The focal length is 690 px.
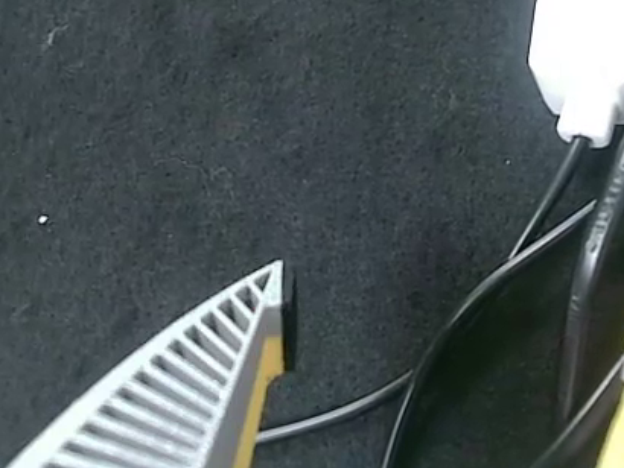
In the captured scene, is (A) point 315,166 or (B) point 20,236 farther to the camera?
(B) point 20,236

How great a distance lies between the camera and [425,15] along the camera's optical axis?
0.16 meters

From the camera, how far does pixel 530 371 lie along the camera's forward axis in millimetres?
143

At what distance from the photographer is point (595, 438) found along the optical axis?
0.450 feet

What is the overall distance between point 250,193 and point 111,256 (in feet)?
0.13

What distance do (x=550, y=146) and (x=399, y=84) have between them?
0.120ft

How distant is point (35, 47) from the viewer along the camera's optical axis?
0.19 metres

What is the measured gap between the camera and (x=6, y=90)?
0.19 metres

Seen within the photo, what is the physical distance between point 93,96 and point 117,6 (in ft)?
0.08

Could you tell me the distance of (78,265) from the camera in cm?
17.7

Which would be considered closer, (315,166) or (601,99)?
(601,99)

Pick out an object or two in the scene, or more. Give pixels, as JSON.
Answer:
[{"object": "black cables", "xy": [463, 324]}]

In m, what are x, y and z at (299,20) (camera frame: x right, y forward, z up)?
(-0.003, 0.168, 0.053)

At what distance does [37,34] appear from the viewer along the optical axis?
0.19 m

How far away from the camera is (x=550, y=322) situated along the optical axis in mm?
143

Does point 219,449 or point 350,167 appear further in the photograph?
point 350,167

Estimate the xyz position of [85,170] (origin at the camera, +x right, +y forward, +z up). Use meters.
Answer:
(-0.059, 0.180, 0.016)
